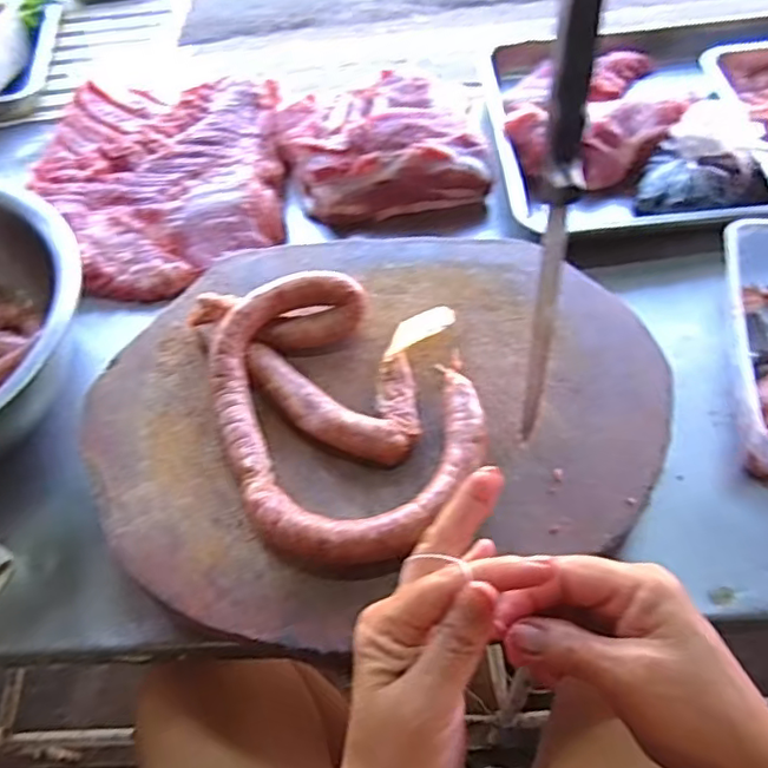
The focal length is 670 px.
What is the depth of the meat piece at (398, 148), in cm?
81.5
